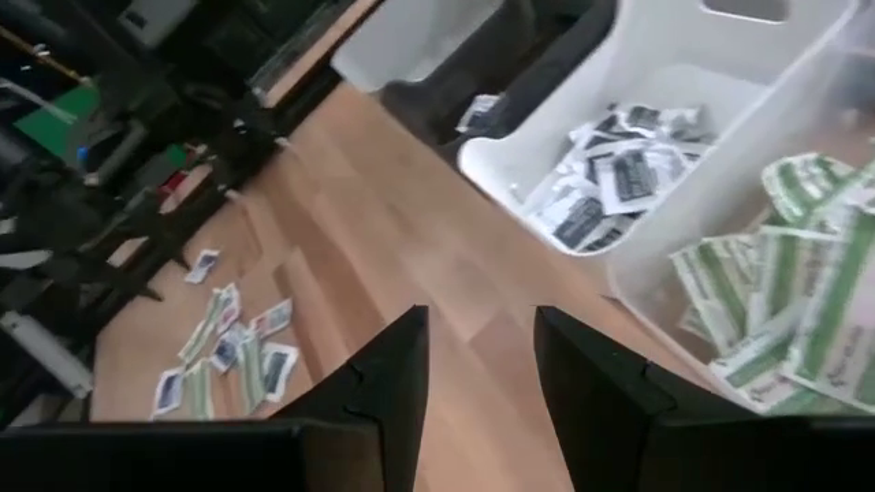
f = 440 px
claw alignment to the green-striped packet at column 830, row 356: right: 0.153 m, down: 0.054 m
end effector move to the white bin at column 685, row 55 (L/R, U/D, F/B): right: 0.167 m, up: 0.073 m, forward: 0.259 m
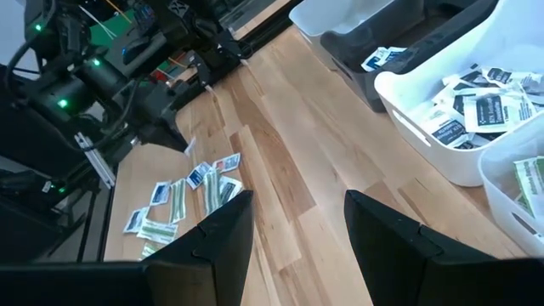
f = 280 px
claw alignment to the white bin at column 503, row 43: right: 0.256 m, up: 0.063 m
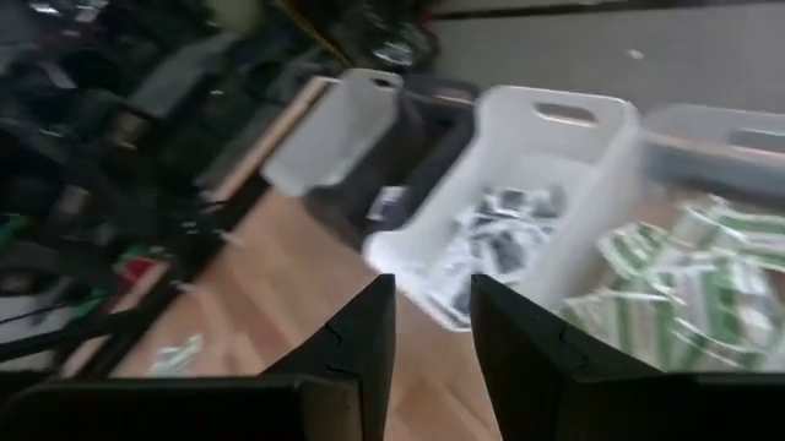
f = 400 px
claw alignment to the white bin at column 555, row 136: right: 0.125 m, up: 0.002 m
